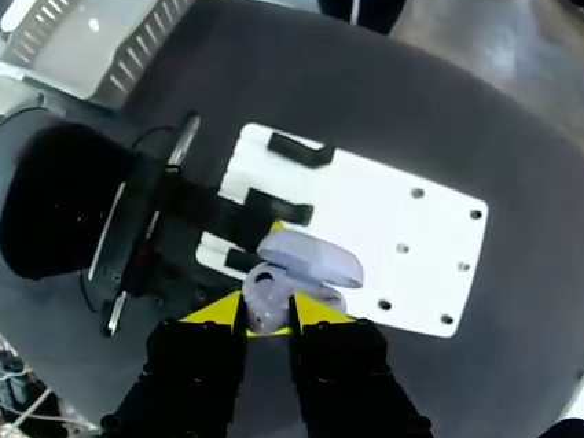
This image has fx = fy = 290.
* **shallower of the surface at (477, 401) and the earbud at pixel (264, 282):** The earbud at pixel (264, 282)
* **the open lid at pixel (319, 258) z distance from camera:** 0.12 meters
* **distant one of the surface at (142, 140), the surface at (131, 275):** The surface at (142, 140)
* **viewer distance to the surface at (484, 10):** 1.07 meters
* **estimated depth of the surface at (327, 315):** 0.10 meters
